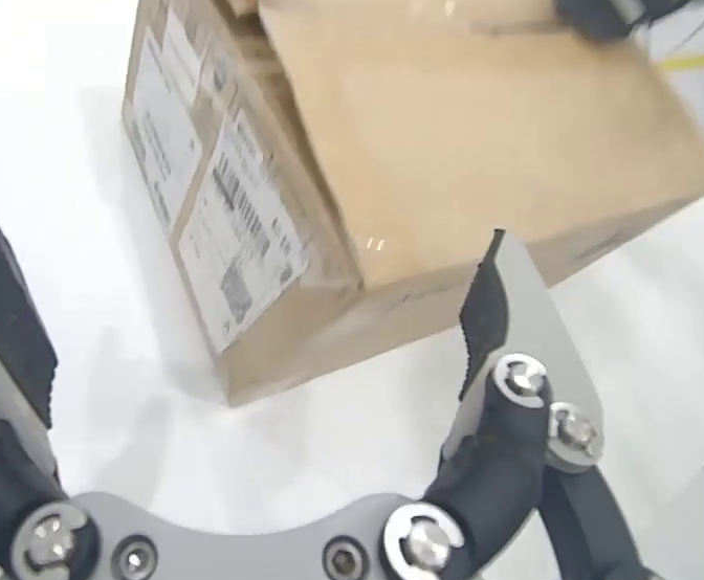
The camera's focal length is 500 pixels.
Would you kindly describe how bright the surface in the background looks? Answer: Very bright, almost washed out
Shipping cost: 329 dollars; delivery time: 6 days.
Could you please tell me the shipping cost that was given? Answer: 329 dollars
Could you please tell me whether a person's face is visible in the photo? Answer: No, there isn't one
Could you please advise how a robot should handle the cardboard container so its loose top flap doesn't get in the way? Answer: Grip the sides, avoiding the flap
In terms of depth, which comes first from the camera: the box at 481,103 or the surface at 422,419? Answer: The box at 481,103.
